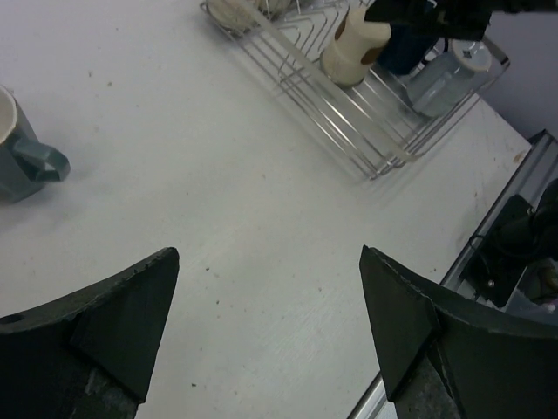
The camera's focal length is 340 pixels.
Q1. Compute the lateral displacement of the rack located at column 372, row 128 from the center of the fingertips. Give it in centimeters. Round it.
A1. 12 cm to the right, approximately.

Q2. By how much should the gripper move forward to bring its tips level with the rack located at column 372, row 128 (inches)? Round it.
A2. About 10 in, forward only.

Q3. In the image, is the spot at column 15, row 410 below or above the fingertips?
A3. In the image, the spot at column 15, row 410 is below the fingertips.

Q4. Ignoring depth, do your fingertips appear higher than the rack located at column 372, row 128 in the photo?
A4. No.

